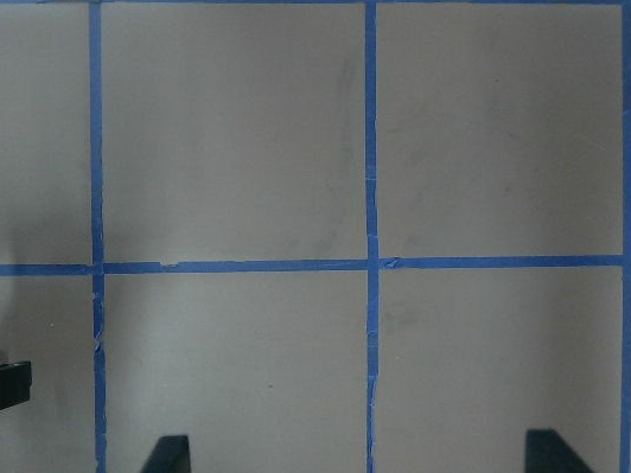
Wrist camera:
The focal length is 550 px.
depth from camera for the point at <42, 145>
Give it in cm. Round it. 48
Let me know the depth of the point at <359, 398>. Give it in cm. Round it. 49
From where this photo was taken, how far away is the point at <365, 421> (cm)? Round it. 49
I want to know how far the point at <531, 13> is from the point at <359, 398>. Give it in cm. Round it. 38
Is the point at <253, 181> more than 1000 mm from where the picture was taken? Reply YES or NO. NO
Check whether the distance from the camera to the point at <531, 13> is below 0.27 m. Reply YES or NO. NO
